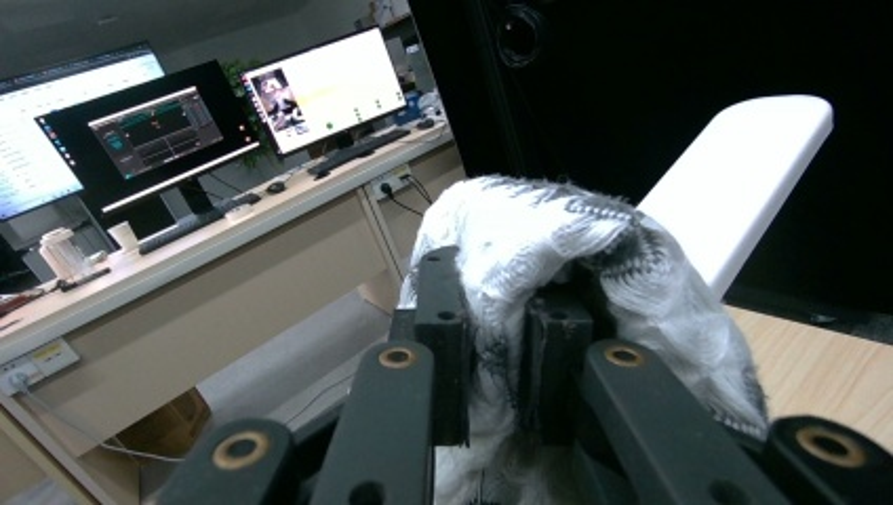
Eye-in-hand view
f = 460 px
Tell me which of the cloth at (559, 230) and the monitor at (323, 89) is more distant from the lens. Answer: The monitor.
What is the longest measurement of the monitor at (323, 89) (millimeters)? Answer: 586 millimeters.
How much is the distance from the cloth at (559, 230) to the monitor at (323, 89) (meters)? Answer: 1.987 meters.
